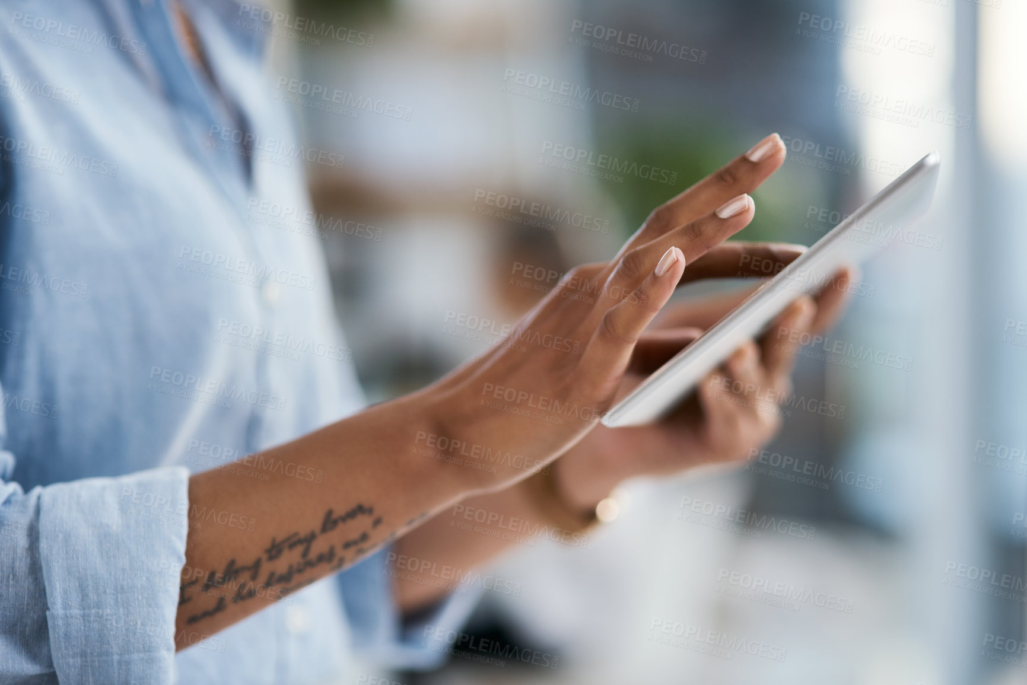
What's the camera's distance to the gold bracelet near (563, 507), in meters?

about 0.536 m

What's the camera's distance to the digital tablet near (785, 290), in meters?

about 0.342 m

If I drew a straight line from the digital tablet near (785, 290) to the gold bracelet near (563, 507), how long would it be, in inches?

about 9.4 in

